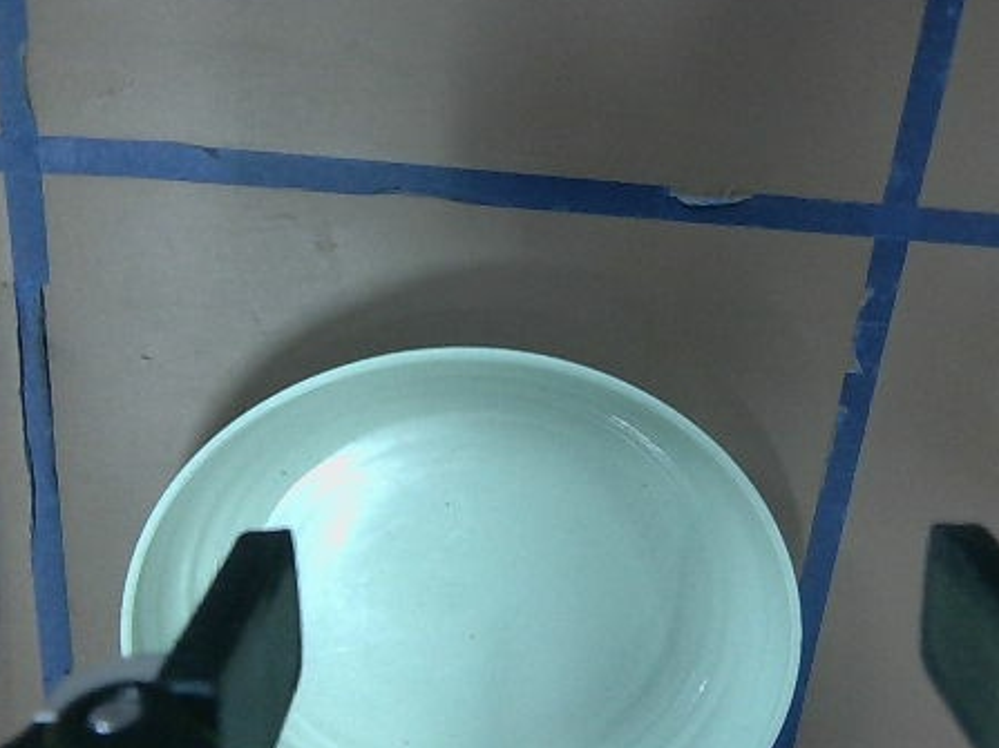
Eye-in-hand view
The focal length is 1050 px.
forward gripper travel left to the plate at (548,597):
14.6 cm
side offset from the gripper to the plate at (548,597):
left: 1.0 cm
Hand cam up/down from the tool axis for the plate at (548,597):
down
